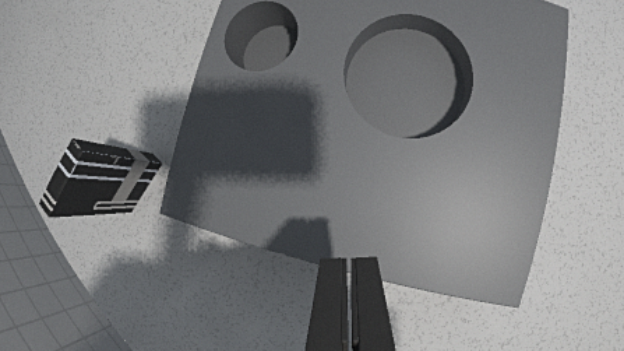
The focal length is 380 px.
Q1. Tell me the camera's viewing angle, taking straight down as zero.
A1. roughly 9°

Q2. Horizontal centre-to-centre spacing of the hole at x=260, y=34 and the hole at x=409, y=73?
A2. roughly 6.6 cm

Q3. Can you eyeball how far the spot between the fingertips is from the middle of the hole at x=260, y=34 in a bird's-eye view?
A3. roughly 10.2 cm

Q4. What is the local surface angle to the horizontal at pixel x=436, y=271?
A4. roughly 0°

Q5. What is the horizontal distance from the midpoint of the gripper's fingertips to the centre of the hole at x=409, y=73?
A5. roughly 7.7 cm

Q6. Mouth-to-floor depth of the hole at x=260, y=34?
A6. roughly 2.8 cm

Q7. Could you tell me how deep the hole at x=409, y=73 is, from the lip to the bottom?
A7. roughly 1.6 cm

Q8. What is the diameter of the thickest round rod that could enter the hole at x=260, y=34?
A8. roughly 3.4 cm

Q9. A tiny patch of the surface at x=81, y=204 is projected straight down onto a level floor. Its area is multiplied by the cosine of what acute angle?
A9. roughly 90°

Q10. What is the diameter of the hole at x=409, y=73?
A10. roughly 5.4 cm

